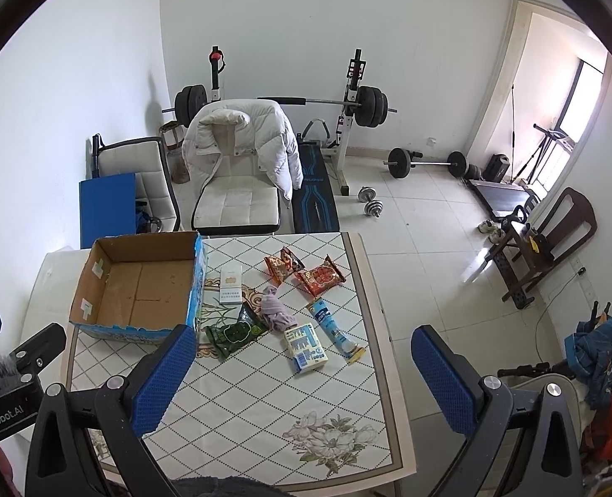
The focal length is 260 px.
> What depth would a depth sensor at the camera report for the spot at pixel <125, 284>?
58.9 cm
> What's the camera's distance to the spot at pixel <397, 287>?
152.5 cm
> Work out which of the spot at pixel <480, 219> and the spot at pixel <198, 140> is closer to the camera.
the spot at pixel <198, 140>
